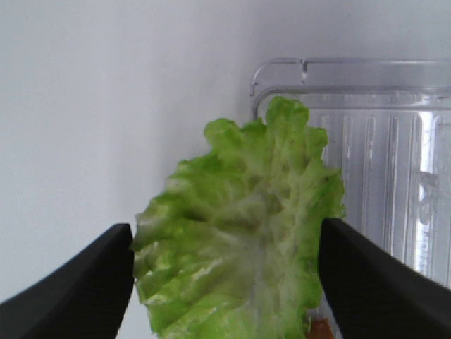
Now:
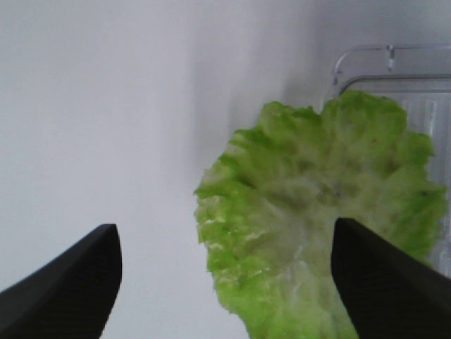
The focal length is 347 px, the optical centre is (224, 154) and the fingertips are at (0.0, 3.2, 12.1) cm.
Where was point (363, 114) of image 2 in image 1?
[283, 118]
